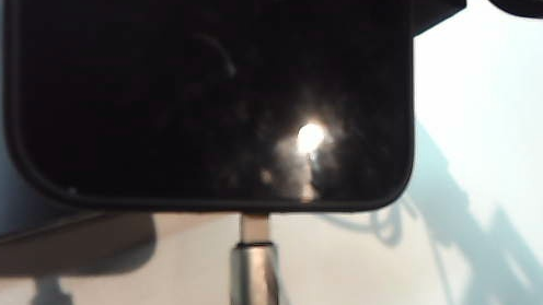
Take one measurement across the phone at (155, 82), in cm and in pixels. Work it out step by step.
Actual span ≈ 8.0 cm
Endpoints: (3, 82), (413, 82)
Span in the image = 413 - 3 = 410 px
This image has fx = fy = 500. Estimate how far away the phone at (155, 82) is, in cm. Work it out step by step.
Distance from the camera = focal length × actual span / span in the image = 500 × 8.0 / 410 = 9.8 cm
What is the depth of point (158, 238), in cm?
17.7
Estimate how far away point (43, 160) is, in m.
0.08
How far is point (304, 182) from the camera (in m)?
0.10
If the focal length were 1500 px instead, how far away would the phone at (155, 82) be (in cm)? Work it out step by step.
Distance from the camera = focal length × actual span / span in the image = 1500 × 8.0 / 410 = 29.3 cm
